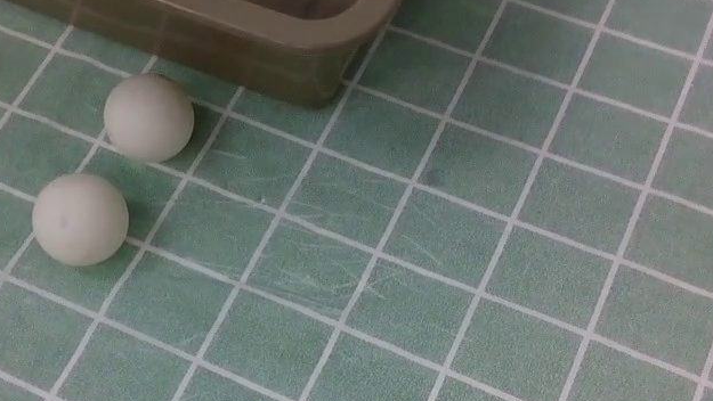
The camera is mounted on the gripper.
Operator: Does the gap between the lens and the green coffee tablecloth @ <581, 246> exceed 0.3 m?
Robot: yes
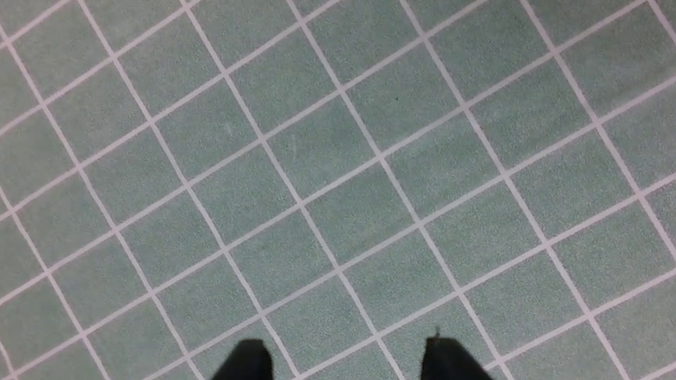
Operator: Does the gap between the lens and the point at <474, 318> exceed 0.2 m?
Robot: yes
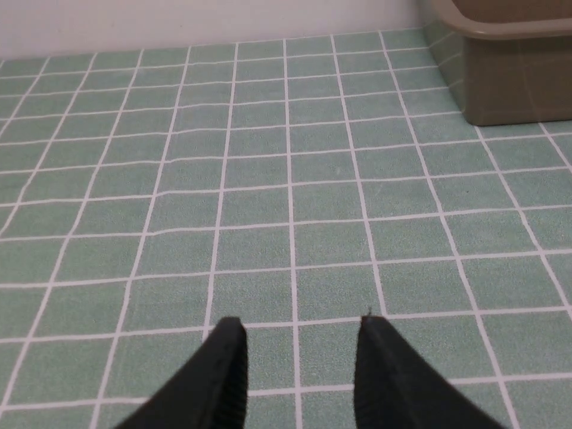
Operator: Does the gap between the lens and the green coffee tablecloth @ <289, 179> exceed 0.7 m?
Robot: no
